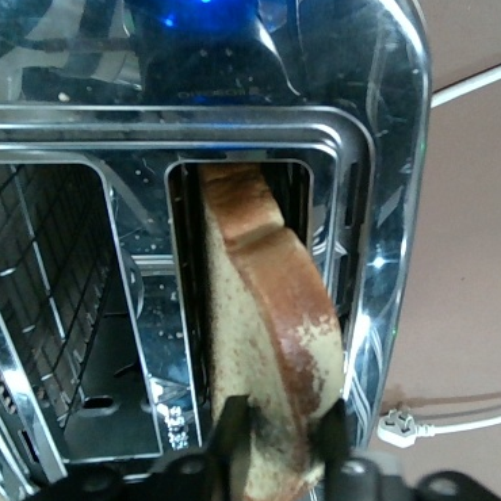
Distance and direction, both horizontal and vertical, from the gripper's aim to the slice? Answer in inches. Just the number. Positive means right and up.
(-0.1, +1.7)
